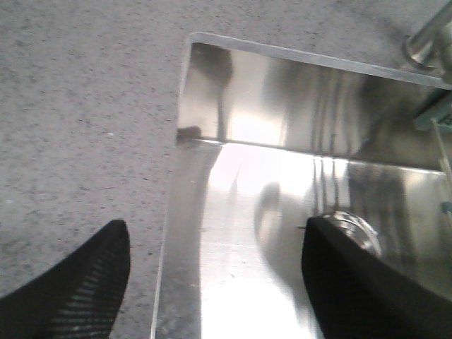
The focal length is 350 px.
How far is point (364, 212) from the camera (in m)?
0.565
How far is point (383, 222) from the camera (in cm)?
56.6
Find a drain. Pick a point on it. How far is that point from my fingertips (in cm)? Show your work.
Where the fingertips would meet: pixel (220, 242), depth ≈ 12.0 cm
Drain: pixel (357, 234), depth ≈ 54.9 cm
Ahead = object depth − fingertip depth = 54.9 − 12.0 = 42.9 cm
Right of the fingertips ≈ 21.5 cm
Down from the fingertips ≈ 9.3 cm
Straight-line distance = √(ahead² + right² + down²) = √(42.9² + 21.5² + 9.3²) = 48.9 cm
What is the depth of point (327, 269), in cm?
9.8
